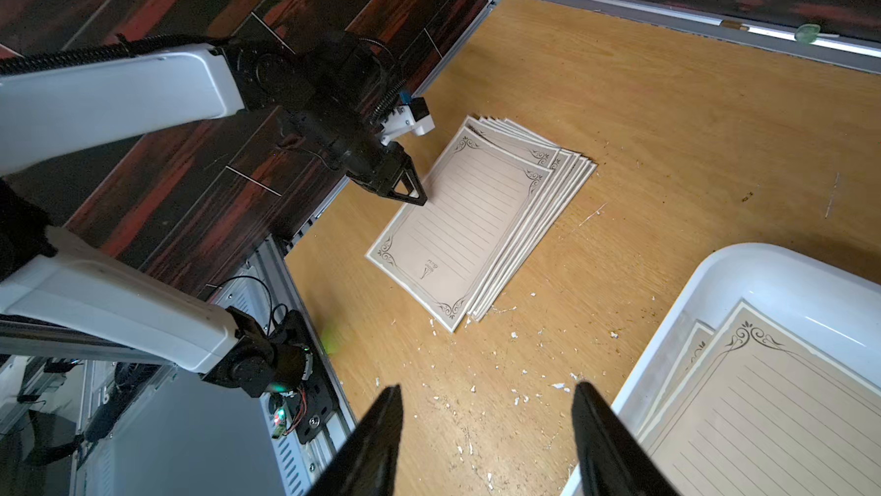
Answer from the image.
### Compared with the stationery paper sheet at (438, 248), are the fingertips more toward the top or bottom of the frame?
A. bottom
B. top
A

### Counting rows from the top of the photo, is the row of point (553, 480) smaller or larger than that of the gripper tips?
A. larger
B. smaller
A

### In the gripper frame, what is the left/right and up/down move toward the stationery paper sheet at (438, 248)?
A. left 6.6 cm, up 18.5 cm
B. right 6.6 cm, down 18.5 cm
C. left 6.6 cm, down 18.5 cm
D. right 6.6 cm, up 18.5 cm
C

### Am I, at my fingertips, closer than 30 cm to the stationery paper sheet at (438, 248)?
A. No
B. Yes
A

